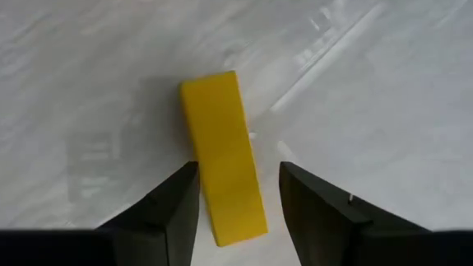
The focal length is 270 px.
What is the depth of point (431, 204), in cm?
15.5
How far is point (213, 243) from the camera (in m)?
0.136
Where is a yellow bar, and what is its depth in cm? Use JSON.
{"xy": [210, 94], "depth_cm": 10.9}
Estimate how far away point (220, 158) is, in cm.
11.1
